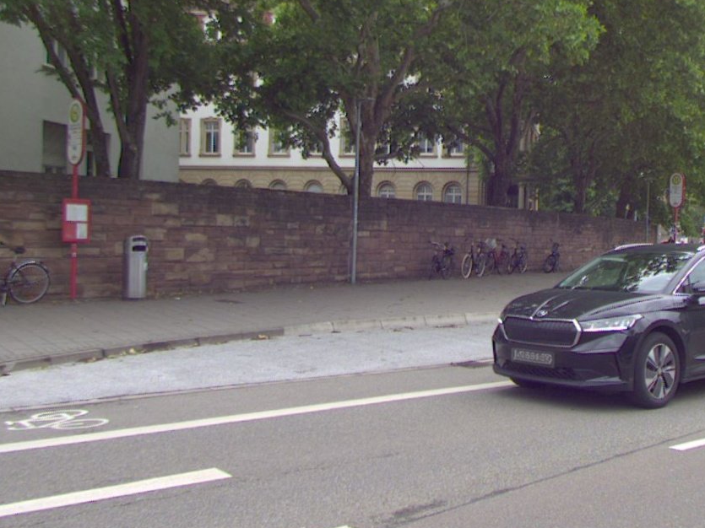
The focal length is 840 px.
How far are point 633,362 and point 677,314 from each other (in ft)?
2.37

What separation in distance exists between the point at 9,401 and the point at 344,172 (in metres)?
15.4

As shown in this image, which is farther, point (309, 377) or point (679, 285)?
point (309, 377)

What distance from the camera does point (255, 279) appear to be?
19.2m

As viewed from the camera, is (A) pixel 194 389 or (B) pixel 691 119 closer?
(A) pixel 194 389

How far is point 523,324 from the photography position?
858 centimetres

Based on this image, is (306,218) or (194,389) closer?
(194,389)

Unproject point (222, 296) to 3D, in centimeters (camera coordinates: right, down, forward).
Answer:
(-254, 62, 1692)

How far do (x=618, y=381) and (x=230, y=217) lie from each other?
478 inches

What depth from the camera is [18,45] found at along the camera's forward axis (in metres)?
23.7

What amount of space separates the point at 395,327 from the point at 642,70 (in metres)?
11.6

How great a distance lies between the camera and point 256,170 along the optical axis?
6563 centimetres

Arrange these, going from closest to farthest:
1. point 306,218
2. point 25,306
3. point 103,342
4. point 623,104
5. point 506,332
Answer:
point 506,332, point 103,342, point 25,306, point 306,218, point 623,104

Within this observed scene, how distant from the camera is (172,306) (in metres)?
15.2

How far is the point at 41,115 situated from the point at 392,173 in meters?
39.6

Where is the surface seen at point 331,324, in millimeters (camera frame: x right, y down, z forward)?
(-331, 959, 13937)

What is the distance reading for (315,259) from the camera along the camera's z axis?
20610 millimetres

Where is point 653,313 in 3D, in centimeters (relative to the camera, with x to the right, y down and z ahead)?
(294, 46, 799)

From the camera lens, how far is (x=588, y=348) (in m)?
7.93

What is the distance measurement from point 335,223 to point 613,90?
966cm

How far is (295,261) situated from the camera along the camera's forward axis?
790 inches

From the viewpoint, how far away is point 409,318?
14907 millimetres

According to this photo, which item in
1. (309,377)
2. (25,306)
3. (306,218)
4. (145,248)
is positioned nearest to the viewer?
(309,377)
